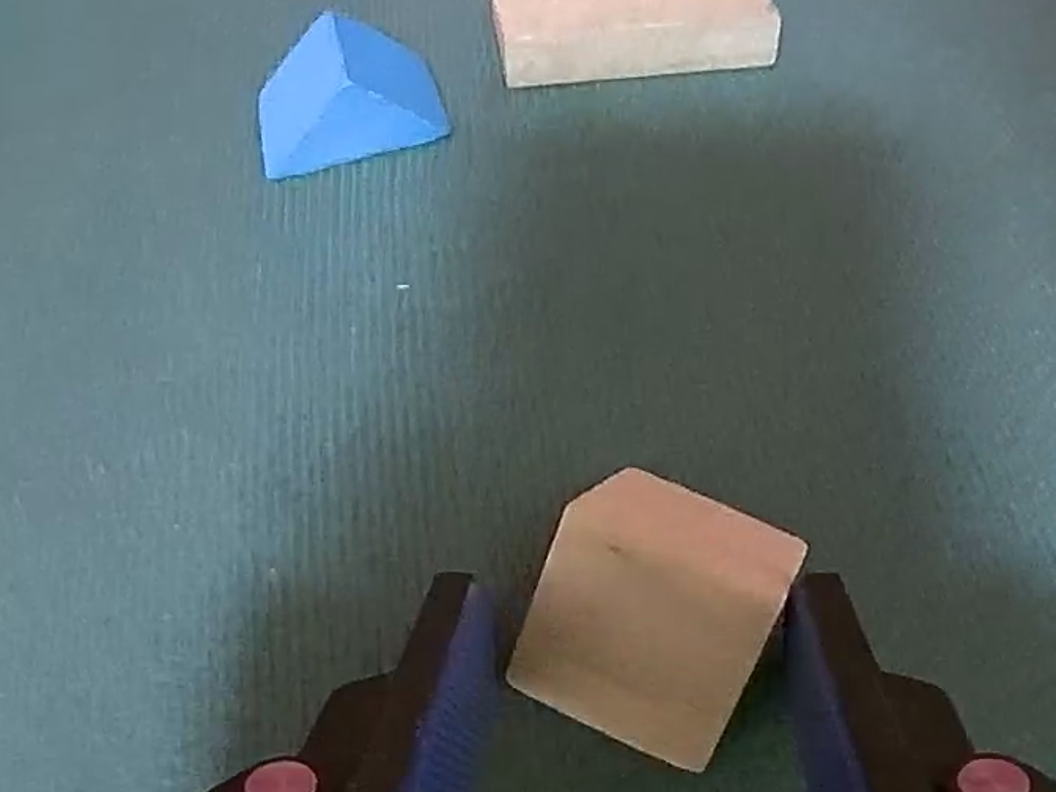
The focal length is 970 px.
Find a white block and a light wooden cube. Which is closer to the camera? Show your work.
White block: at (573, 24), depth ≈ 19.6 cm
Light wooden cube: at (660, 592), depth ≈ 11.5 cm
Comparison: 11.5 < 19.6
Closer to the camera: light wooden cube
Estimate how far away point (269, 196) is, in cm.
18.1
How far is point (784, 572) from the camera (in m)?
0.12
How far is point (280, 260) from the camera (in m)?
0.17
